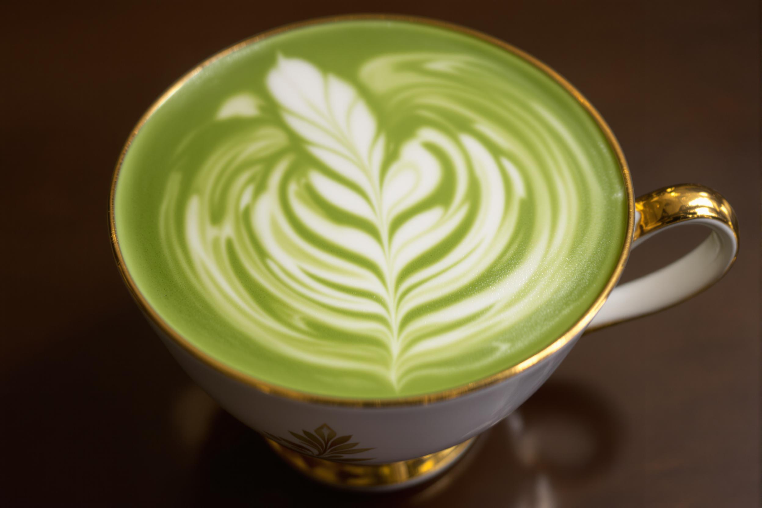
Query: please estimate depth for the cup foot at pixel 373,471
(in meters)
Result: 0.23 m
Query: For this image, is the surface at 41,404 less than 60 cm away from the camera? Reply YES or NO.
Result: YES
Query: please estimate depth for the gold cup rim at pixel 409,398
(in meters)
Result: 0.18 m
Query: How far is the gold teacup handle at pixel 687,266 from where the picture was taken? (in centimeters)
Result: 23 cm
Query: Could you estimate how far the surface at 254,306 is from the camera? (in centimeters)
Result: 20 cm
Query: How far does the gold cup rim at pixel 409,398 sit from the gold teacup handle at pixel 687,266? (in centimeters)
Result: 8 cm
